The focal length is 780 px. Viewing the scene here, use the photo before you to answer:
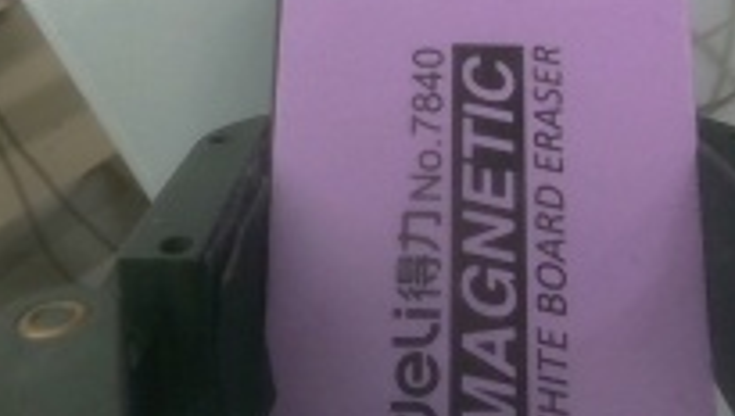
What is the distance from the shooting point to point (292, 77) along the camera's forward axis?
84 mm

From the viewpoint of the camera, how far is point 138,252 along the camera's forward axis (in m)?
0.072

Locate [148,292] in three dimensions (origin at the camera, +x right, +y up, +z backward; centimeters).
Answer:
(-2.0, -0.7, -7.2)

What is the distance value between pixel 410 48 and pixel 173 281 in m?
0.034

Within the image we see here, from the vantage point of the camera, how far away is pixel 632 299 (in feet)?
0.278

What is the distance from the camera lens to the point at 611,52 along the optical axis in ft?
0.271

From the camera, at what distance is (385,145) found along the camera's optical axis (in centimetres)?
8.5

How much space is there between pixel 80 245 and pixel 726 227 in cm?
185.8

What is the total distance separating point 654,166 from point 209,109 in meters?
0.068

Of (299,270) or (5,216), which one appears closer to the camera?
(299,270)

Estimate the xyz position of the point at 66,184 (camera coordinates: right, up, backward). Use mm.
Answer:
(-531, 44, -1399)

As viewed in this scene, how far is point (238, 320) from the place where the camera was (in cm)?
7.8

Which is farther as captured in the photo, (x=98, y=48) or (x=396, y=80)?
(x=98, y=48)

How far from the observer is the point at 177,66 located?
0.388 ft

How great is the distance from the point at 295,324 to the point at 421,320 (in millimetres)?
13

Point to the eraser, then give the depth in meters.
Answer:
(482, 216), 0.084 meters

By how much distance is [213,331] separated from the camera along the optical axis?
0.073 metres

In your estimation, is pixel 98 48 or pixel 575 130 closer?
pixel 575 130
